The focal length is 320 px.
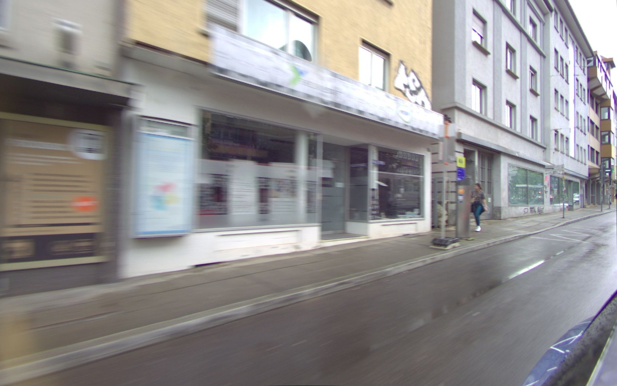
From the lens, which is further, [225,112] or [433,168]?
[433,168]

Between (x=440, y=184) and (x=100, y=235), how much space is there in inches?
466

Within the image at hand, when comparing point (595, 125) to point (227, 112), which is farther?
point (595, 125)

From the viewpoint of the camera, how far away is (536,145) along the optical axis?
1958cm

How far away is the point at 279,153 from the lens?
1223cm

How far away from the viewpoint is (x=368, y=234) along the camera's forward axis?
8.91 m

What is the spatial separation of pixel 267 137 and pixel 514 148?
46.4 ft

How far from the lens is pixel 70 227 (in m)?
4.47

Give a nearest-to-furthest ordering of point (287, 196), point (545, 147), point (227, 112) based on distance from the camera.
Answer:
point (227, 112) → point (287, 196) → point (545, 147)

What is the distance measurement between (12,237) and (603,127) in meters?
53.2

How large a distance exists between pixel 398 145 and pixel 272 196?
4.53 meters

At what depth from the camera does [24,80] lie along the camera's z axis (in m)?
3.79

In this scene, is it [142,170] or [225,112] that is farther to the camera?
[225,112]

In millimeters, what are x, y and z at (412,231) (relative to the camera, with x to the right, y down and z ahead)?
(3496, 1320, 10315)

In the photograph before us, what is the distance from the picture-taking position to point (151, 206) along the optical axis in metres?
5.01

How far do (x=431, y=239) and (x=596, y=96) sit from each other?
42.0m

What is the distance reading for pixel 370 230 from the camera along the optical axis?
8939mm

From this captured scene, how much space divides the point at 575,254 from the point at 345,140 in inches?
246

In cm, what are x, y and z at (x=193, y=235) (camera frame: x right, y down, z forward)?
(-196, 79, 563)

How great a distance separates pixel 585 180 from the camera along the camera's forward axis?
102ft

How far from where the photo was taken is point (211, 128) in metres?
6.14

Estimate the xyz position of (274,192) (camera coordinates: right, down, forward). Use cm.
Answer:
(-72, 7, 773)

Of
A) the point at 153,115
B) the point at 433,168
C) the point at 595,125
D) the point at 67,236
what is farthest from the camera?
the point at 595,125
